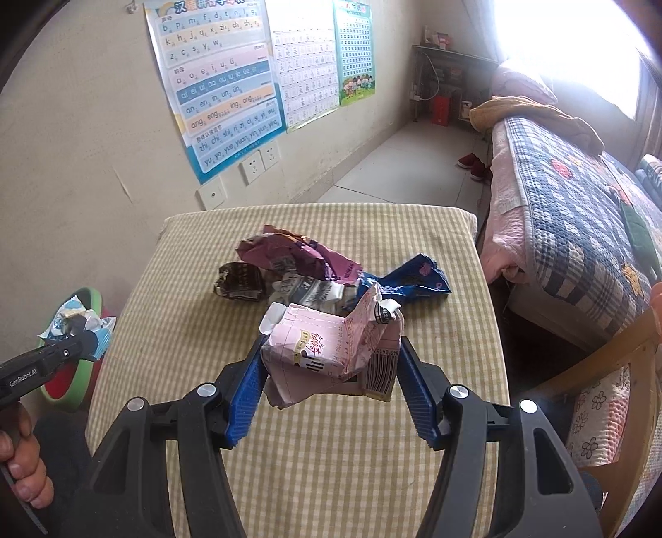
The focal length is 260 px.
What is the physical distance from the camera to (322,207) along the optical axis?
399 millimetres

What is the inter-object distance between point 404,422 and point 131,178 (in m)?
0.694

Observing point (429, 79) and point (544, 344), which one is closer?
point (544, 344)

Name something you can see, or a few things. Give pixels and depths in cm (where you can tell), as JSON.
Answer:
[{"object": "floral cushion", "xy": [599, 410]}, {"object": "crushed pink carton", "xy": [327, 348], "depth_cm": 10.3}, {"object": "patchwork quilt", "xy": [579, 232]}]

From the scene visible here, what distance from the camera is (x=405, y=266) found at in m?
0.290

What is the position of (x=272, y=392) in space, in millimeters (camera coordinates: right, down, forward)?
(-26, 50, 103)

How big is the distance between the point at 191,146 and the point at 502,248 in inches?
28.72

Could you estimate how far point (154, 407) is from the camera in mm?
63

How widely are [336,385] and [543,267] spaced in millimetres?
329

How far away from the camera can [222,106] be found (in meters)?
0.550

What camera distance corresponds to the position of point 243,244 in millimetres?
277

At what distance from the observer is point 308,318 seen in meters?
0.120

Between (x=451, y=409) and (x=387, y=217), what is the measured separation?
341 millimetres

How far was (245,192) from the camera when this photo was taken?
788mm

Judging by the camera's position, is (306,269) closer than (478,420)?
No

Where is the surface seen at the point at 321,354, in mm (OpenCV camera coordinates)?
(-4, 30, 100)

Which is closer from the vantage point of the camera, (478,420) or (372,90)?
(478,420)

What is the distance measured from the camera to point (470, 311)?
26.6cm
